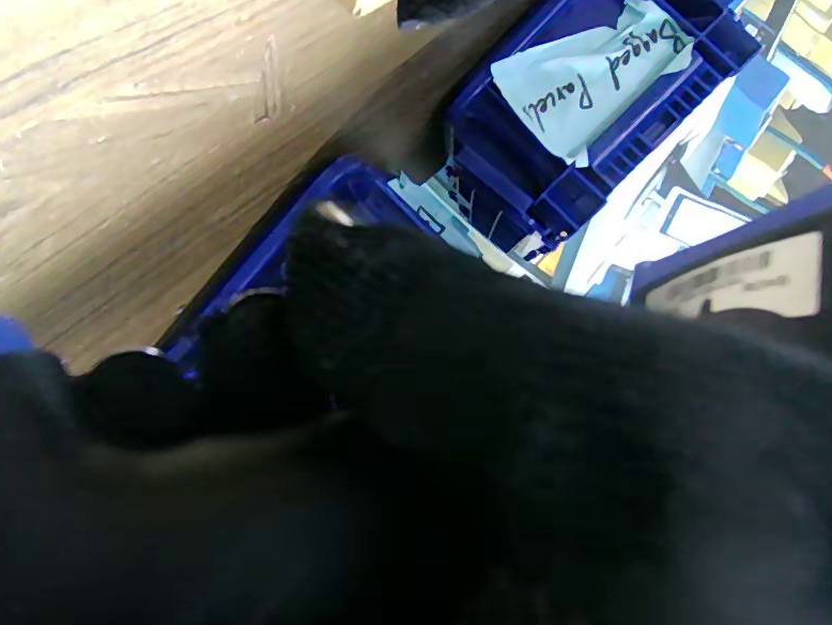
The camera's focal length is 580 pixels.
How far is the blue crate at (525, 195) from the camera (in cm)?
41.7
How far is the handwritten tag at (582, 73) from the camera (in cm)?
41.6
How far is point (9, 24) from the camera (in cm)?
13.4
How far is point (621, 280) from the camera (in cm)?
69.1
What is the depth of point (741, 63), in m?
0.411
